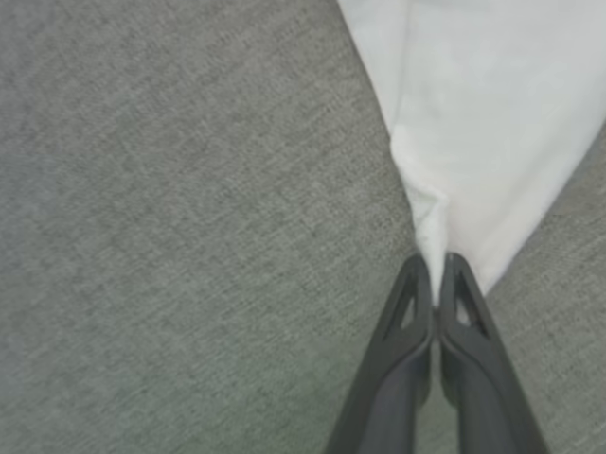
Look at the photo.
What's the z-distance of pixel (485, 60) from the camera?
approx. 0.103 metres

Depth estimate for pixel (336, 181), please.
approx. 0.112 metres

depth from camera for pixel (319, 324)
approx. 0.113 metres

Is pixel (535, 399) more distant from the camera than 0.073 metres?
yes

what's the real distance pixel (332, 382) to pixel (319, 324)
approx. 0.015 metres

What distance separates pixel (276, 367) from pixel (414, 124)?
approx. 0.067 metres

